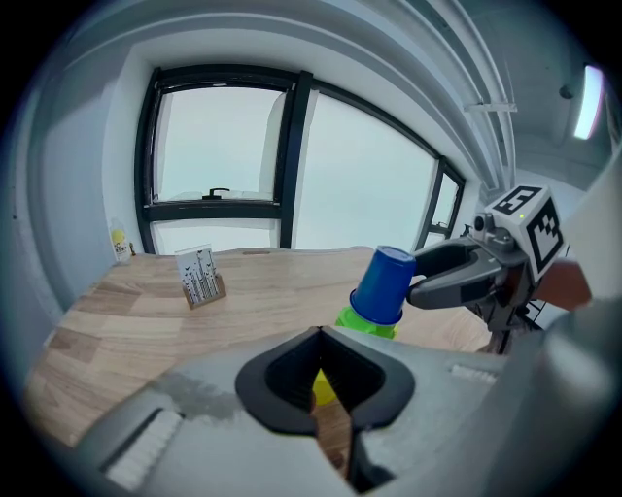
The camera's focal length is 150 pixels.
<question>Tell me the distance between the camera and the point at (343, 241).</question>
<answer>1.222 m.</answer>
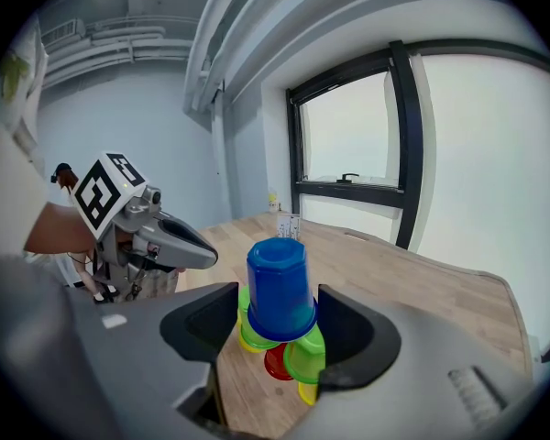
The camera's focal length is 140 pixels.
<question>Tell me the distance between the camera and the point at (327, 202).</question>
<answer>1.068 m.</answer>
